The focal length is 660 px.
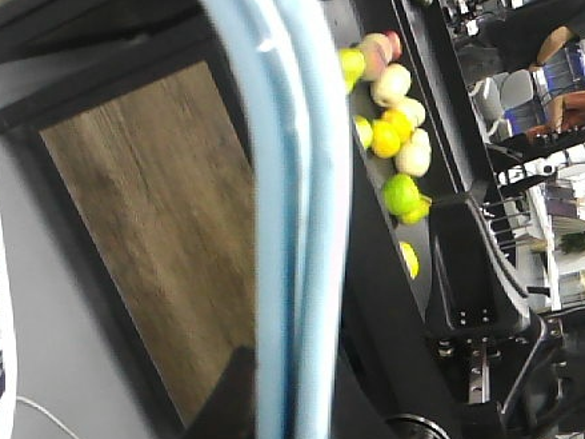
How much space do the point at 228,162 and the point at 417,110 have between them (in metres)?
0.445

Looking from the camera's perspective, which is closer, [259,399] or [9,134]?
[259,399]

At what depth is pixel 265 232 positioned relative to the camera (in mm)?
81

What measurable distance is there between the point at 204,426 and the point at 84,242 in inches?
54.98

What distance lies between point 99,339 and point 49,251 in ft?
0.718

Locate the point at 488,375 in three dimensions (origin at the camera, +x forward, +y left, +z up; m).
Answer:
(0.358, -0.106, -0.085)

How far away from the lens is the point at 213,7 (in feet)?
0.256

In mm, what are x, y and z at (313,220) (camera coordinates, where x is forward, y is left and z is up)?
(79, -3, 0)

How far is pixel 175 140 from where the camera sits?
117.3cm

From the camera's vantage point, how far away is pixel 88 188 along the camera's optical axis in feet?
4.347

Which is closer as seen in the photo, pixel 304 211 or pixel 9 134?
pixel 304 211

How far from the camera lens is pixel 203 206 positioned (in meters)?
1.182

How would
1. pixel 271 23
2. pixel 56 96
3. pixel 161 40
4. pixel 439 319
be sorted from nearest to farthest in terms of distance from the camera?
1. pixel 271 23
2. pixel 439 319
3. pixel 161 40
4. pixel 56 96

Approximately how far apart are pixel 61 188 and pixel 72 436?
503 millimetres

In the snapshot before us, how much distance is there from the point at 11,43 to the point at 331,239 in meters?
1.300

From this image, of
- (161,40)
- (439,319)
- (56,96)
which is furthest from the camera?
(56,96)

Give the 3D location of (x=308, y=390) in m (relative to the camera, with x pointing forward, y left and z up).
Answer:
(0.081, -0.002, -0.021)

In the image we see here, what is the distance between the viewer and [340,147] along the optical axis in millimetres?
79

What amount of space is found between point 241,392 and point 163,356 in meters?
1.366

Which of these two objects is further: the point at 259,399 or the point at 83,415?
the point at 83,415

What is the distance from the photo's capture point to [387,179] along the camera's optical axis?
1243mm

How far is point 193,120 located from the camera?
3.632 ft

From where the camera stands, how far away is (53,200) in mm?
1408
